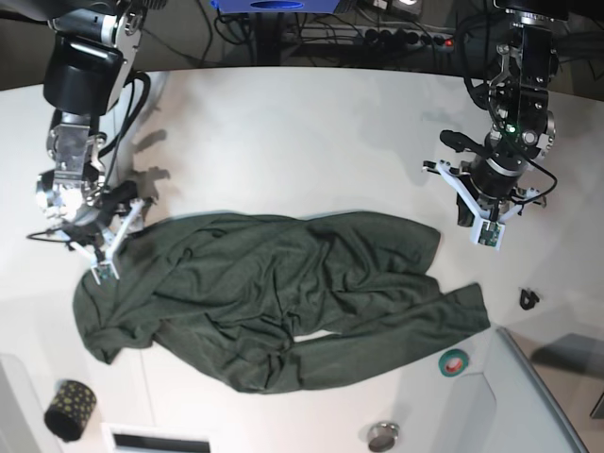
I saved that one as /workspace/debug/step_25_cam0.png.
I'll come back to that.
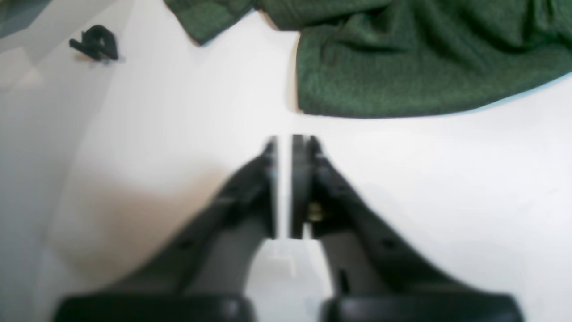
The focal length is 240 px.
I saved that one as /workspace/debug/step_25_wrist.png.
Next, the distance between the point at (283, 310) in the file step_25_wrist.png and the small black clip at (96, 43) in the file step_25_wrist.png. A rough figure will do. Roughly 317 mm.
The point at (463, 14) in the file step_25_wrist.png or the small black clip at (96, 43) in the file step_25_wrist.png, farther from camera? The small black clip at (96, 43) in the file step_25_wrist.png.
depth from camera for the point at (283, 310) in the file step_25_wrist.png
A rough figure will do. Roughly 191 mm.
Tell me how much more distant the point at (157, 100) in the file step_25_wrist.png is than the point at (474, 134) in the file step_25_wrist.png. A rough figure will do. Roughly 72 mm.
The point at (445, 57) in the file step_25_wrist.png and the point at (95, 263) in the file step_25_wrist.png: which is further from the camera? The point at (95, 263) in the file step_25_wrist.png.
